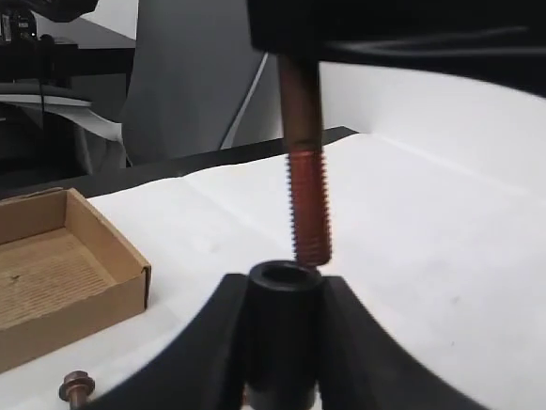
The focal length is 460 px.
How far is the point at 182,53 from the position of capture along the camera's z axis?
3.254 feet

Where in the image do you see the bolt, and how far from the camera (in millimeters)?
(304,197), 108 millimeters

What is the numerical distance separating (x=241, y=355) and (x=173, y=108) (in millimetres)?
976

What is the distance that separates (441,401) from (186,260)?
38.2 centimetres

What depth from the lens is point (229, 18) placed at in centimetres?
89.9

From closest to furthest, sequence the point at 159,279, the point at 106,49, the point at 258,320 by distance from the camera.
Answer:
the point at 258,320
the point at 159,279
the point at 106,49

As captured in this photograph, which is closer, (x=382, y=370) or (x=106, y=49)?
(x=382, y=370)

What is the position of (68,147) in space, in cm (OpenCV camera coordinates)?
(-87.6, -24.9, 199.8)

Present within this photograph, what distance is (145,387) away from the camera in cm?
7.0

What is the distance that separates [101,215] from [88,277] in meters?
0.05

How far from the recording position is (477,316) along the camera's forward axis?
1.320 feet

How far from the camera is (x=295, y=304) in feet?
0.33

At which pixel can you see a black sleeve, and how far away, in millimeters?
(284,342), 102 millimeters

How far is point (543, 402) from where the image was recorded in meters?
0.33

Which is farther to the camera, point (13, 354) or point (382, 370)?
point (13, 354)

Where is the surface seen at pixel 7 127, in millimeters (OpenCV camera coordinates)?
(-1295, -379, 2279)

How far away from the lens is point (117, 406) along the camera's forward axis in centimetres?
6.5

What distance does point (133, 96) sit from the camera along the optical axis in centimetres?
113.4

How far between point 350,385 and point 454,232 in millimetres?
491
